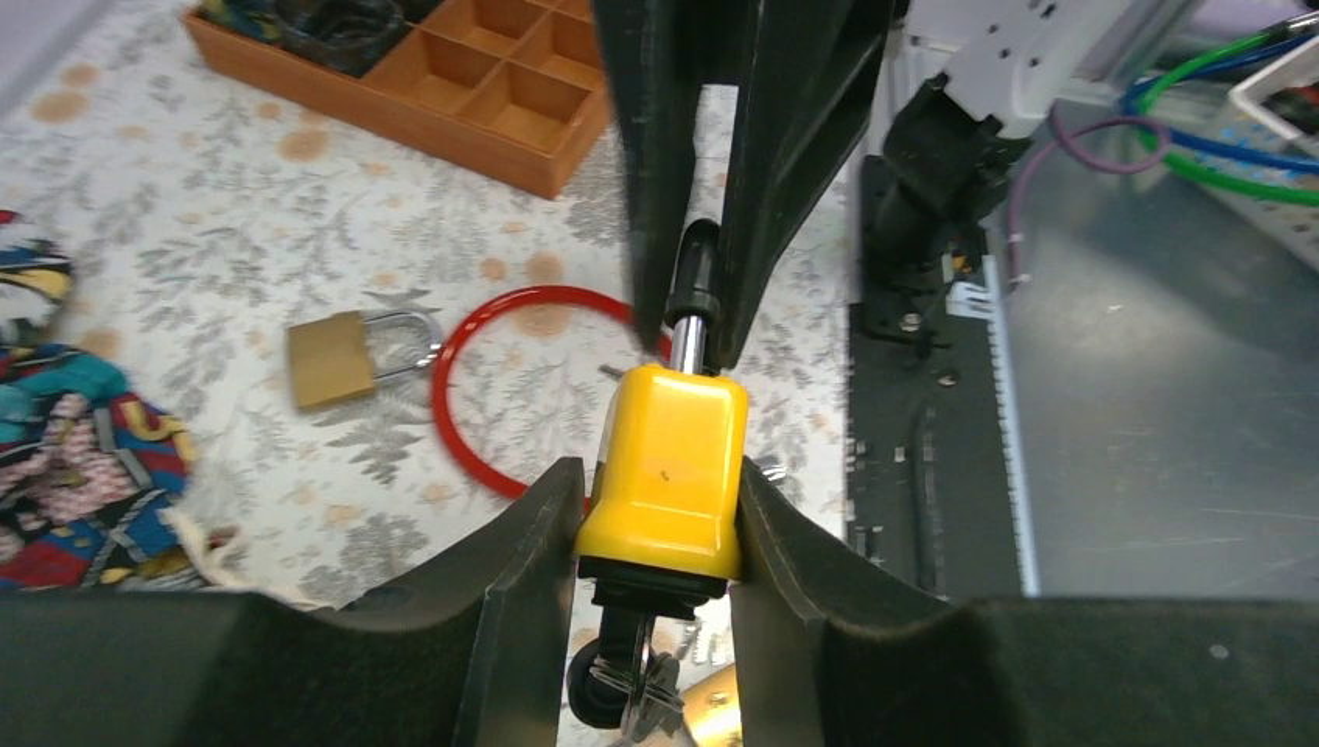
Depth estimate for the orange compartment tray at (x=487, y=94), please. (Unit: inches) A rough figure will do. 22 in
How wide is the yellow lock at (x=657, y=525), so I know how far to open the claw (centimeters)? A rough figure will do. 2 cm
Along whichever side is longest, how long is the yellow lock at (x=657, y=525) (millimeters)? 33 mm
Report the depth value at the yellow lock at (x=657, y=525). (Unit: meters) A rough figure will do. 0.10 m
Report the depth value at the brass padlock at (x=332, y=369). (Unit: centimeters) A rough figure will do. 44 cm
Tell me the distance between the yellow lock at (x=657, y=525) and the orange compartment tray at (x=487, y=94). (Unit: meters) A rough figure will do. 0.55 m
